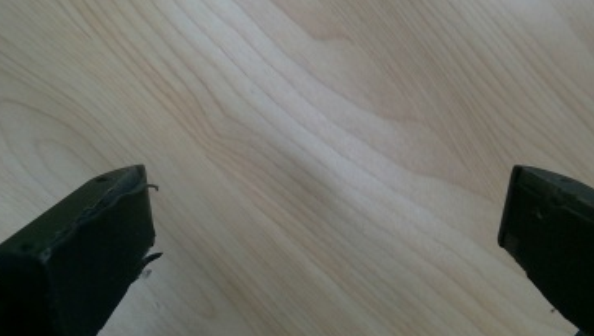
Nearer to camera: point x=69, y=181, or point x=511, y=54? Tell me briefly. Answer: Point x=69, y=181 is the nearer one.
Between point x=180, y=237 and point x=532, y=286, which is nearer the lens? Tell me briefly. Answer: Point x=180, y=237 is nearer.
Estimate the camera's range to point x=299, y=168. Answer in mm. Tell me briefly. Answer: Roughly 158 millimeters.
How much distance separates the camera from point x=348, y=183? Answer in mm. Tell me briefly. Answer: I'd say 162 millimeters.
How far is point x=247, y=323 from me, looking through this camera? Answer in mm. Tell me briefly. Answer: 157 millimeters or so.
